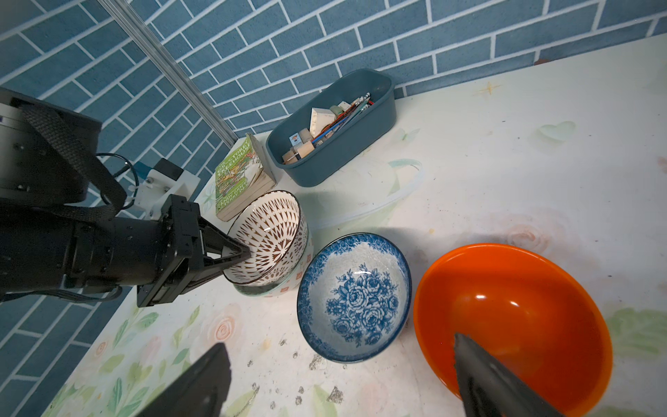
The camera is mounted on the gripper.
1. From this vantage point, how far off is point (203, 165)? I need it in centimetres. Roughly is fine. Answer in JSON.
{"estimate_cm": 69}
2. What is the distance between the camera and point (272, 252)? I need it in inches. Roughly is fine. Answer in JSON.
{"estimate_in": 12}
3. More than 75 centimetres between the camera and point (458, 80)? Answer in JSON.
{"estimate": false}
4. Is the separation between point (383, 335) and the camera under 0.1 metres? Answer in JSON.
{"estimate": false}
